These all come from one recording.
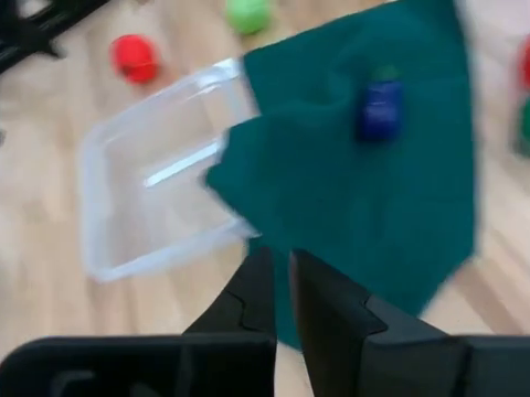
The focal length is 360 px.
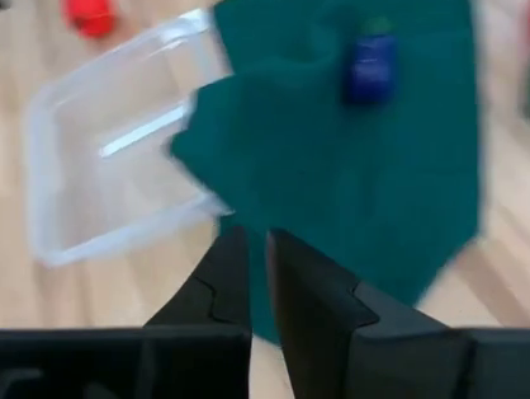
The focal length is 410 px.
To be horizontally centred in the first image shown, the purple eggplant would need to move left.
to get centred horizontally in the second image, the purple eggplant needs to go left.
